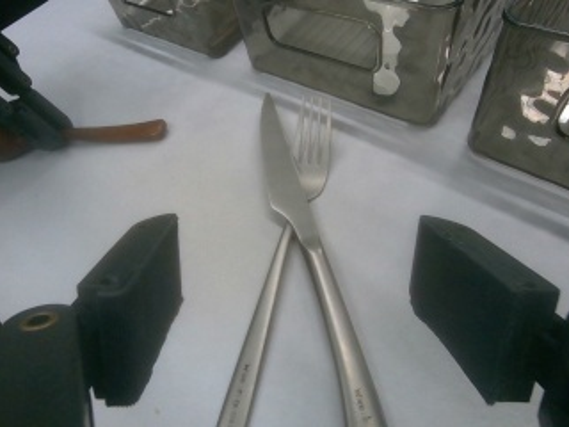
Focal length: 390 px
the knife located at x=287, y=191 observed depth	8.8 inches
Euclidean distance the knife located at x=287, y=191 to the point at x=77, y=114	8.3 inches
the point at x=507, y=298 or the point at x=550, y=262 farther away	the point at x=550, y=262
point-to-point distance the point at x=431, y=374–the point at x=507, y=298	4.4 inches
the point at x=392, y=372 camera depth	6.6 inches
